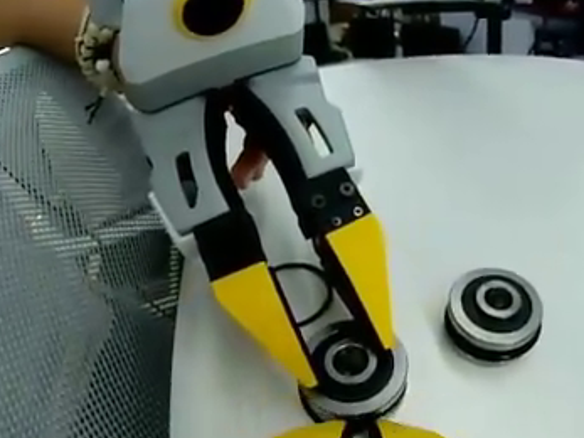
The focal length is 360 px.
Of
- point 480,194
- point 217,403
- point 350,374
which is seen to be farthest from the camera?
point 480,194

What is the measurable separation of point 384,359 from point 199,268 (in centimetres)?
12.9

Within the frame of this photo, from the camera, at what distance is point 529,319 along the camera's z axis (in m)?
0.116

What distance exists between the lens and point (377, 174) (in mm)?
252

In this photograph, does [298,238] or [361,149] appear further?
[361,149]

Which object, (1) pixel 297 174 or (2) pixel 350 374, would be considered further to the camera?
(1) pixel 297 174

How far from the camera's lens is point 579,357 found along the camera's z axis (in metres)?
0.110

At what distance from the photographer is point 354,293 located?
0.409 feet

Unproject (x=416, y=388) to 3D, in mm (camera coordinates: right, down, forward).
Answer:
(48, 68, 124)

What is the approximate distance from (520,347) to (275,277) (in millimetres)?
101

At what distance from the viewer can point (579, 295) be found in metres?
0.134

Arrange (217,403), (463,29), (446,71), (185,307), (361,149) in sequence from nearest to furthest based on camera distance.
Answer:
(217,403)
(185,307)
(361,149)
(446,71)
(463,29)

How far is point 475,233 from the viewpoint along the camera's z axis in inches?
7.28

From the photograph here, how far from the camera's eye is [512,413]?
0.338ft

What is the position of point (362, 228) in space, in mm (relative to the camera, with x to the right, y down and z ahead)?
(25, 3, 127)

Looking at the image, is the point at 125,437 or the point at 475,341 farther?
the point at 125,437

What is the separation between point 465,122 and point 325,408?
0.294m

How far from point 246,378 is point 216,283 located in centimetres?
5.4

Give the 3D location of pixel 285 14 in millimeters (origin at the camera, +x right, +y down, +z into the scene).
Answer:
(-6, -79, 122)

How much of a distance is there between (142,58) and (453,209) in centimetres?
18.8

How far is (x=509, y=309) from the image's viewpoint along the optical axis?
0.392 feet

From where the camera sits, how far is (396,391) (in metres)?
0.111

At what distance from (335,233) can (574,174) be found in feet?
0.732
